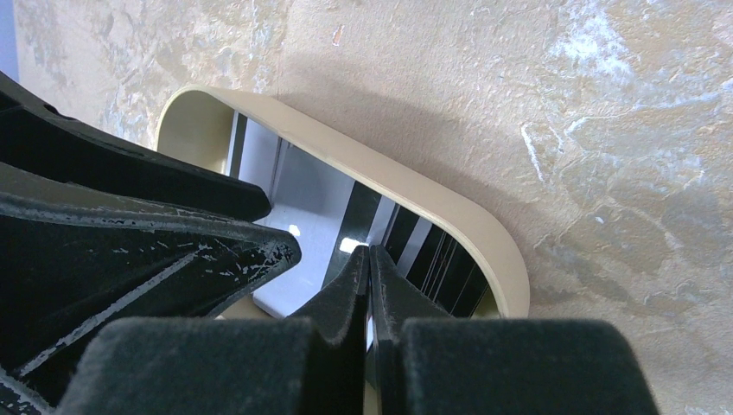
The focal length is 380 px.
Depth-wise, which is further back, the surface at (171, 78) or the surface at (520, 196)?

The surface at (171, 78).

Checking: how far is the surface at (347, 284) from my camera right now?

Roughly 0.100 meters.

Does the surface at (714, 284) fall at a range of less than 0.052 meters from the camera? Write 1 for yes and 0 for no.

0

